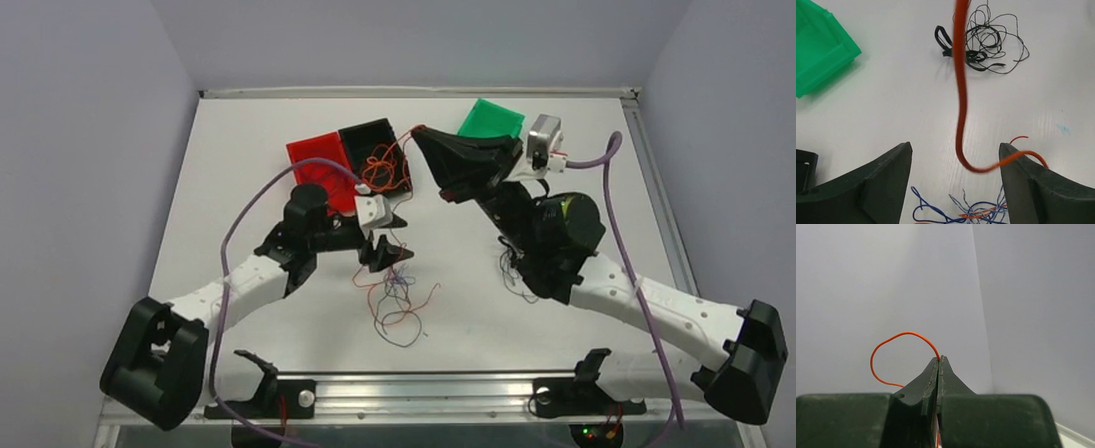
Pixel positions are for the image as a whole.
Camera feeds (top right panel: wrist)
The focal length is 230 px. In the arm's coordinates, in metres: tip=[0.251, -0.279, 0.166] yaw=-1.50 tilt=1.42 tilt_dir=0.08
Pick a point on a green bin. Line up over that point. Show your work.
Green bin: pixel (808, 42)
Going straight down, the gripper lands at: (967, 199)
Offset right in the picture ≈ -0.293 m
Offset up in the picture ≈ 0.284 m
Picture right, in the arm's axes = (cos(yaw), sin(yaw)) = (cos(-1.50), sin(-1.50)) = (0.071, -0.997)
Picture up, in the arm's axes = (-sin(yaw), cos(yaw)) = (0.997, 0.071)
Move = offset right × picture right + offset up × picture up = -0.293 × (0.071, -0.997) + 0.284 × (0.997, 0.071) = (0.262, 0.312) m
New position = tip + move = (0.251, -0.279) + (0.262, 0.312) = (0.513, 0.033) m
Distance to move = √(0.262² + 0.312²) = 0.407 m
Already lined up (within 0.02 m)? 0.407 ≥ 0.02, so no
